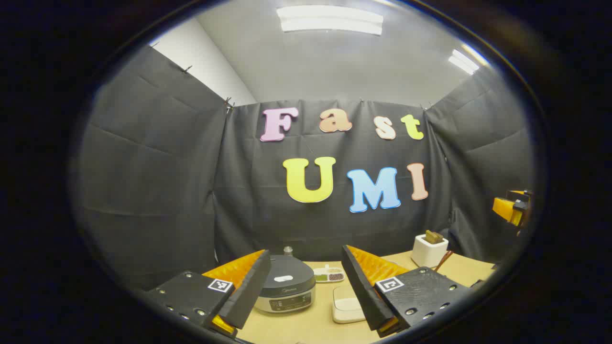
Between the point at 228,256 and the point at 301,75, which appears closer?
the point at 228,256

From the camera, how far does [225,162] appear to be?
3.416 feet

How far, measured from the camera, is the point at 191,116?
2.621ft

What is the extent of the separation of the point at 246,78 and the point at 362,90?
7.155 feet

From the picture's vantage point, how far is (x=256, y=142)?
1104mm

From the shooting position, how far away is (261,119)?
1166mm

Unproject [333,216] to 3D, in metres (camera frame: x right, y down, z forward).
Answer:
(0.167, 0.302, 0.889)

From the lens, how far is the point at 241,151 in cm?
109.1

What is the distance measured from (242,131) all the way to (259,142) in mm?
218

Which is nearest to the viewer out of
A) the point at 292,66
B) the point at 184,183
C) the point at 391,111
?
the point at 184,183

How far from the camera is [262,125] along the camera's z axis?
1.15 meters

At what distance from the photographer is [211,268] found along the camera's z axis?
27.65 inches

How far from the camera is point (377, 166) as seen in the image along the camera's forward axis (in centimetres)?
94.5

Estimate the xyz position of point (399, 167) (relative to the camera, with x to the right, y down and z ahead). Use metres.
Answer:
(0.644, -0.045, 0.915)

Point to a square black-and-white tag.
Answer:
(220, 285)

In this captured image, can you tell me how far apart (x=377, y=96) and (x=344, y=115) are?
1.89 m

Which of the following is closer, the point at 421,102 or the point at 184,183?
the point at 184,183

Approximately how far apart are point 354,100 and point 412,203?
1.04 m
